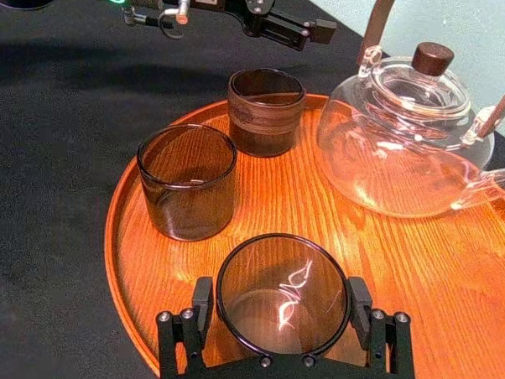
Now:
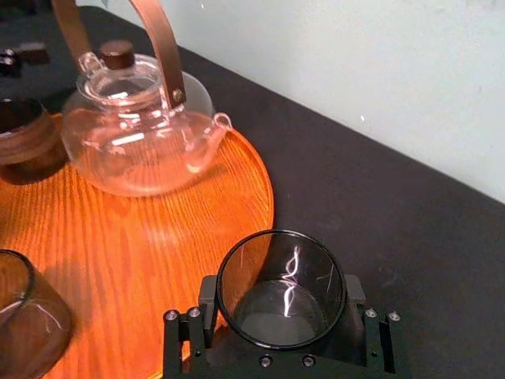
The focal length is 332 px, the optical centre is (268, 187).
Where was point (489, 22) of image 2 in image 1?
out of view
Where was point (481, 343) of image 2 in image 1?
out of view
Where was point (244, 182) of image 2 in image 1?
[493, 235]
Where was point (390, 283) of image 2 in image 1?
out of view
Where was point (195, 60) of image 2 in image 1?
hidden
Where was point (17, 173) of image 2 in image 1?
[257, 144]
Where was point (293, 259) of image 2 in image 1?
out of view
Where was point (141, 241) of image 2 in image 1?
[383, 265]
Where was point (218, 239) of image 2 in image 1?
[474, 296]
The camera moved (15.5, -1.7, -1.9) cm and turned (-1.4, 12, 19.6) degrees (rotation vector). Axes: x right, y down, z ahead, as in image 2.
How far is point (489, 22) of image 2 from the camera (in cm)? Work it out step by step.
Same point in image 1: out of view, so can't triangulate
Depth ≈ 25.3 cm
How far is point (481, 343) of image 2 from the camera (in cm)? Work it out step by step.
Same point in image 1: out of view, so can't triangulate
Depth ≈ 22.5 cm
